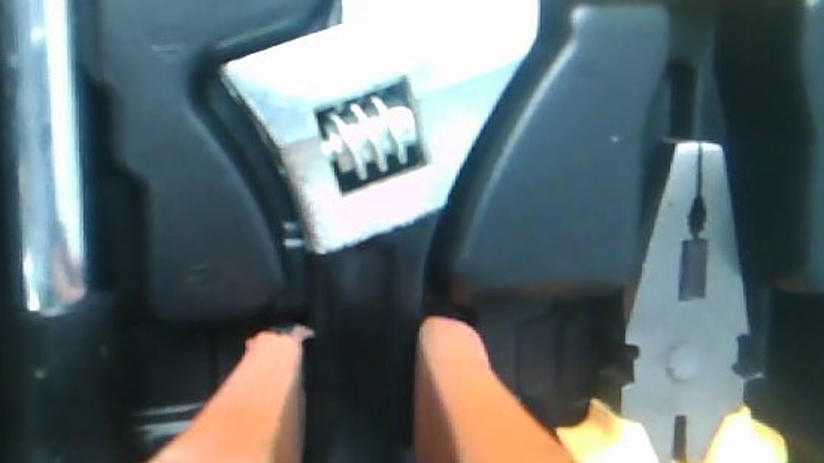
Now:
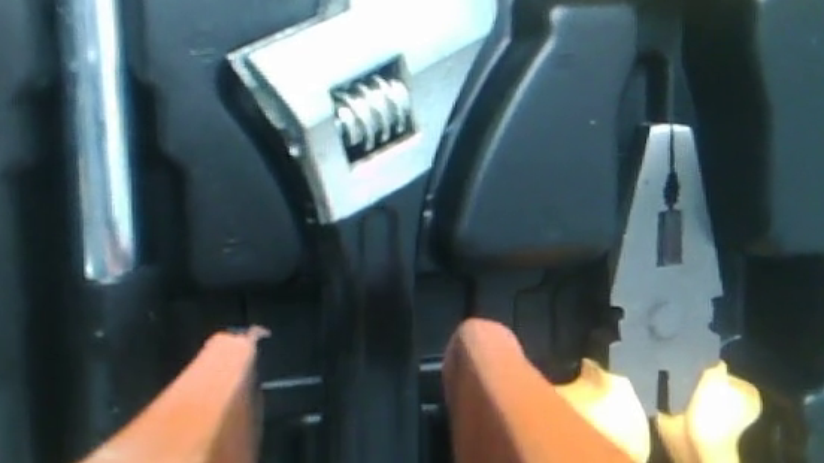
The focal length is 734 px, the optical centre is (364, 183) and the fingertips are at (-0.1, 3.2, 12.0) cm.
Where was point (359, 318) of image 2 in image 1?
[347, 358]
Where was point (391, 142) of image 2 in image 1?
[393, 173]
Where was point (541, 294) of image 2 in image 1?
[546, 328]
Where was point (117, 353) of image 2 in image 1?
[61, 396]
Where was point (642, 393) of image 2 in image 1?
[657, 440]
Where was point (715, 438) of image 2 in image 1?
out of view
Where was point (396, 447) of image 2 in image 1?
out of view
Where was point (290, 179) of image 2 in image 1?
[269, 198]
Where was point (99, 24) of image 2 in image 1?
[45, 12]
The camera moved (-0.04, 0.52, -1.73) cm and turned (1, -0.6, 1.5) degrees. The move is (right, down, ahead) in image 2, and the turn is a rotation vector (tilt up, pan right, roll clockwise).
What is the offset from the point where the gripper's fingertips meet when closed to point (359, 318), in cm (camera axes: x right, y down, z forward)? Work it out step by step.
Match in image 1: (347, 358)
Lens distortion: small
Corrected for the turn = (347, 358) rotated by (-1, 0.6, -1.5) degrees = (359, 372)
Disparity in y = 372 - 318 = 54 px
Pixels from centre = 372 - 183 = 189 px
Depth = (focal length · move down - pixels from centre · move ahead) / disparity = (734 · 0.52 - 189 · (-1.73)) / 54 = (381.68 - (-326.97)) / 54 = 708.65 / 54 = 13.1 cm
Right of the camera = (x - centre x) · depth / focal length = (359 - 364) · 13.1 / 734 = -0.1 cm
Down from the camera = (y - centre y) · depth / focal length = (318 - 183) · 13.1 / 734 = 2.4 cm
Offset = (right, down, depth) - fingertips = (-0.1, 2.4, 13.1) - (-0.1, 3.2, 12.0) = (0.0, -0.8, 1.1) cm
If I closed now, would that point be between the fingertips? maybe
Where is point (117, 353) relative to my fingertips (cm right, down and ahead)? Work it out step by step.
Match in image 1: (61, 396)
Lens distortion: small
Corrected for the turn = (61, 396) rotated by (-1, 0.6, -1.5) degrees = (74, 417)
Disparity in y = 417 - 353 = 64 px
Pixels from centre = 417 - 183 = 234 px
Depth = (focal length · move down - pixels from centre · move ahead) / disparity = (734 · 0.52 - 234 · (-1.73)) / 64 = (381.68 - (-404.82)) / 64 = 786.5 / 64 = 12.3 cm
Right of the camera = (x - centre x) · depth / focal length = (117 - 364) · 12.3 / 734 = -4.1 cm
Down from the camera = (y - centre y) · depth / focal length = (353 - 183) · 12.3 / 734 = 2.8 cm
Offset = (right, down, depth) - fingertips = (-4.1, 2.8, 12.3) - (-0.1, 3.2, 12.0) = (-4.0, -0.4, 0.3) cm
If I closed now, would that point be between the fingertips? maybe
